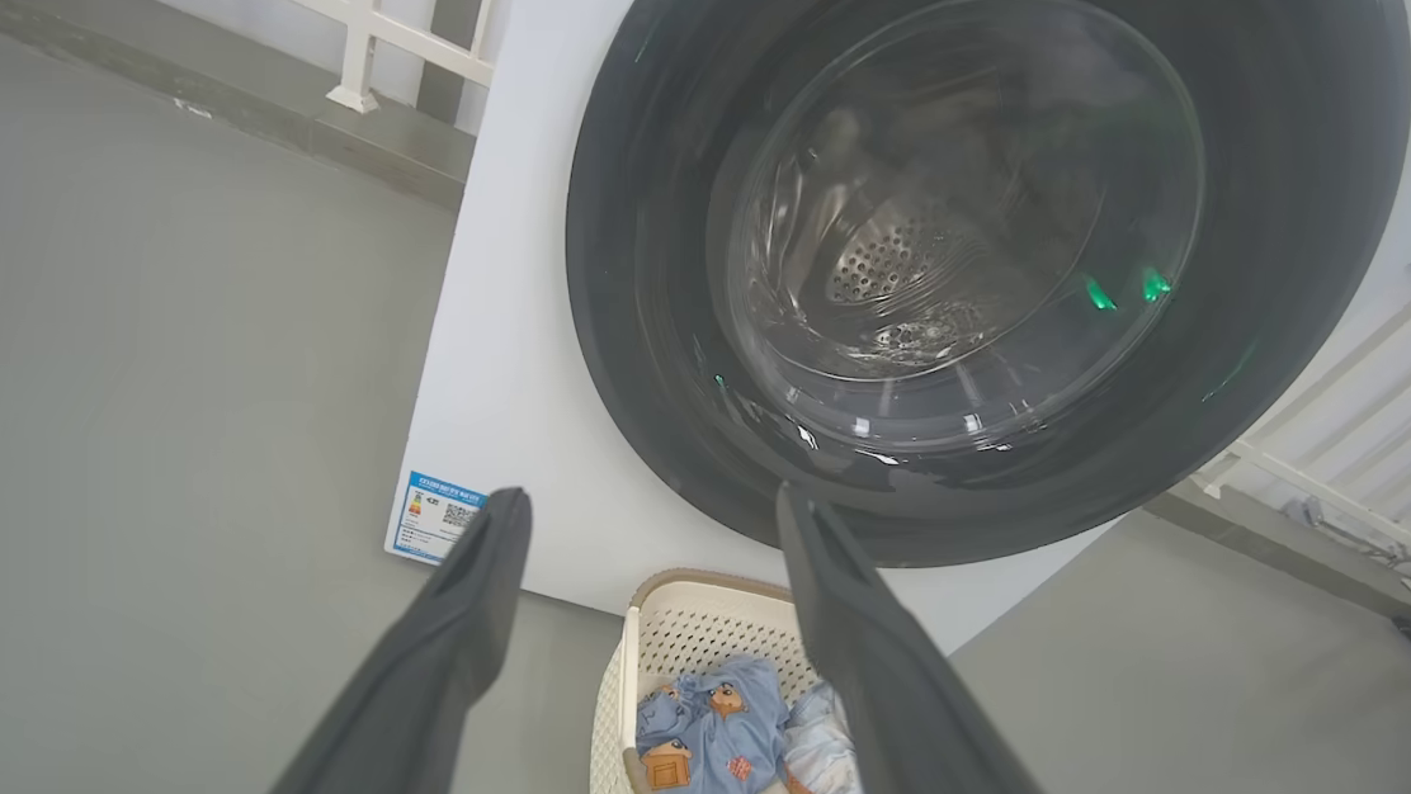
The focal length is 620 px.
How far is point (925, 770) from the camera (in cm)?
6.3
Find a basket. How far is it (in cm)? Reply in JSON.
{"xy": [708, 617], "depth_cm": 57.4}
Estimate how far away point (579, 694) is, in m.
0.557
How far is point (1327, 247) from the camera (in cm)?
34.0
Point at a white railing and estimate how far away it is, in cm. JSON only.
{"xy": [353, 10], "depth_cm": 94.6}
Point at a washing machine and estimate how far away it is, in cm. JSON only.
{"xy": [934, 220], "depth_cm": 42.7}
